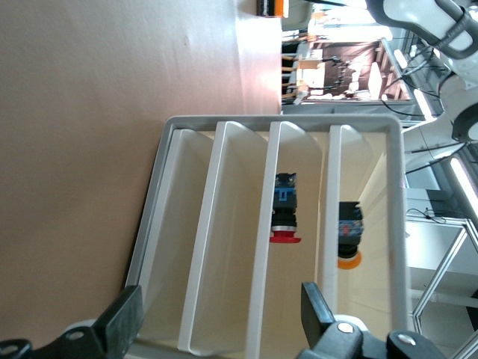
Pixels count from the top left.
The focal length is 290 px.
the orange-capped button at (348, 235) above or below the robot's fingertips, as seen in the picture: Above
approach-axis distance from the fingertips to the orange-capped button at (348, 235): 14.0 cm
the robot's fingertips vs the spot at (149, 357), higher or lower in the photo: Higher
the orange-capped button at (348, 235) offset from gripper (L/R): Right: 12.3 cm
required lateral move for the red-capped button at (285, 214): Right
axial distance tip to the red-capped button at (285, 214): 16.0 cm
